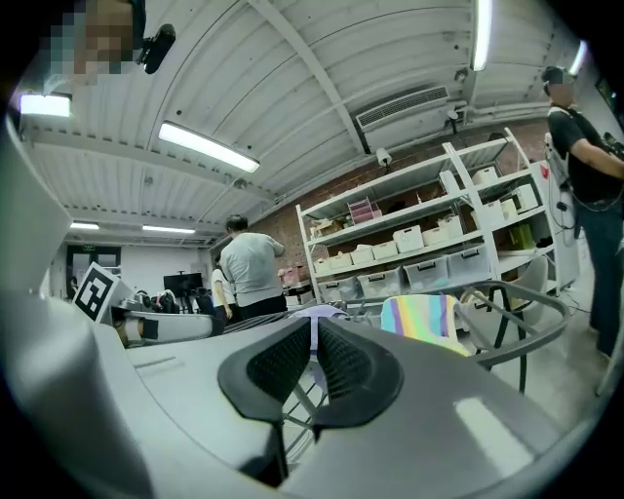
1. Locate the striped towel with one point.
(425, 317)
